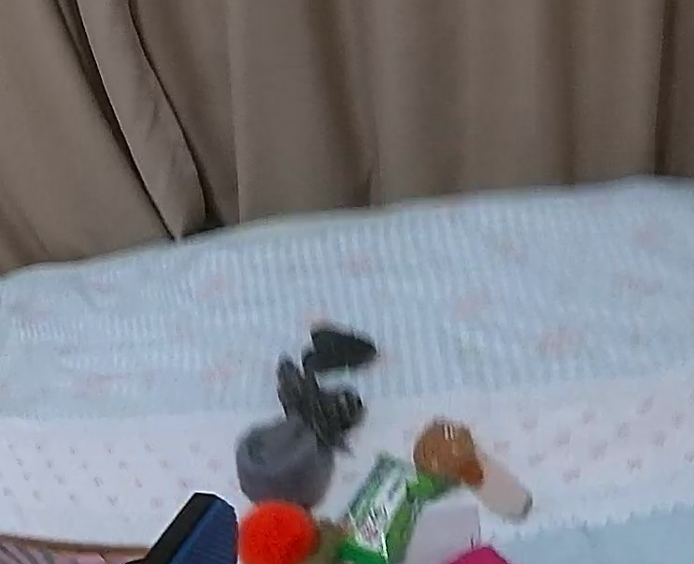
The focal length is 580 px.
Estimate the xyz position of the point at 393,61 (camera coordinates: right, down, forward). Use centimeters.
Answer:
(5.9, -33.5, 82.7)

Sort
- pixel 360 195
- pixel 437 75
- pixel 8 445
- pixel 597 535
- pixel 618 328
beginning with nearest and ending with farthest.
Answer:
pixel 597 535
pixel 618 328
pixel 8 445
pixel 437 75
pixel 360 195

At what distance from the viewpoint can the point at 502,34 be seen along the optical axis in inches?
30.67

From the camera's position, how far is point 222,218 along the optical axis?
1.068 metres

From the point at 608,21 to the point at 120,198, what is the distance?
0.857 m

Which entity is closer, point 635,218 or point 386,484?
point 386,484

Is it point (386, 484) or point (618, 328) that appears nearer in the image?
point (386, 484)

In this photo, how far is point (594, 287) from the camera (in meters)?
0.663

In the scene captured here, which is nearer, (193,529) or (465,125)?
(193,529)

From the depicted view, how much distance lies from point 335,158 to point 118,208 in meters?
0.407

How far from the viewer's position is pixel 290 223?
889 millimetres

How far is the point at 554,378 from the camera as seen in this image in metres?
0.578

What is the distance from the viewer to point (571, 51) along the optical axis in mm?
786

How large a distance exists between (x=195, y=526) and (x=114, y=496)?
579 mm

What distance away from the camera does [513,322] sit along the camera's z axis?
65.1 cm

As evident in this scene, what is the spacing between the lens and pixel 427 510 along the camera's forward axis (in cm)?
49.2

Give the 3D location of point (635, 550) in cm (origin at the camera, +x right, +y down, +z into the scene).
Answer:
(23.7, 22.7, 40.0)

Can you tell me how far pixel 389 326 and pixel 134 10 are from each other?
25.13 inches

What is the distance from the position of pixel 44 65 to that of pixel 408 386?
786mm

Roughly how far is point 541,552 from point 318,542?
0.627ft

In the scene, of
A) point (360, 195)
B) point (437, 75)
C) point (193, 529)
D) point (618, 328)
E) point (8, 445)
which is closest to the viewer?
point (193, 529)

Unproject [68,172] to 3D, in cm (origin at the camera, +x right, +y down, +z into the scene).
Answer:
(-52.0, -20.6, 95.7)

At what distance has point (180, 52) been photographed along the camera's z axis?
0.886 meters
